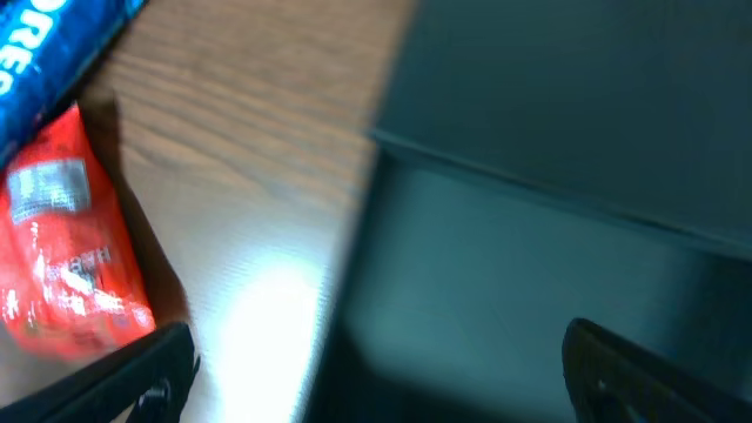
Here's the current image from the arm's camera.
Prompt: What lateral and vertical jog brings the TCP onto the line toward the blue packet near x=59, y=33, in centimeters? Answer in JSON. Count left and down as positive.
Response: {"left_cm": 18.3, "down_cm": -7.3}

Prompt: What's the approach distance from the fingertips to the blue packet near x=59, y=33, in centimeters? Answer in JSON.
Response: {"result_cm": 16.8}

